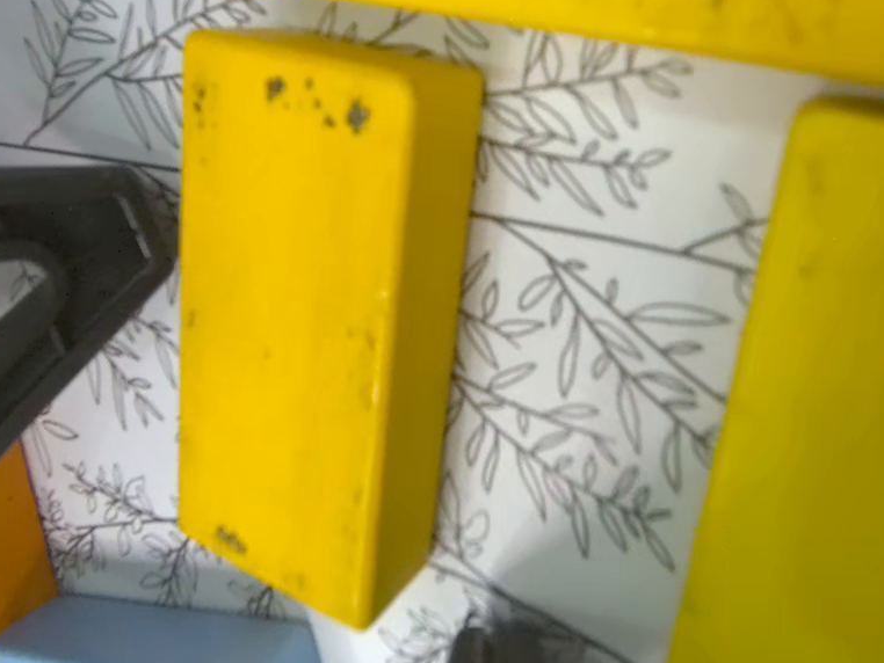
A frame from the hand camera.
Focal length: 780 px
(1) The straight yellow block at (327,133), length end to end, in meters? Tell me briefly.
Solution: That's around 0.060 meters.
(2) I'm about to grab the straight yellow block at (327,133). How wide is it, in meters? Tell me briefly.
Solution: It's about 0.032 meters across.
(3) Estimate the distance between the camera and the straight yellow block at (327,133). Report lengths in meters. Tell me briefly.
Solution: 0.078 meters or so.
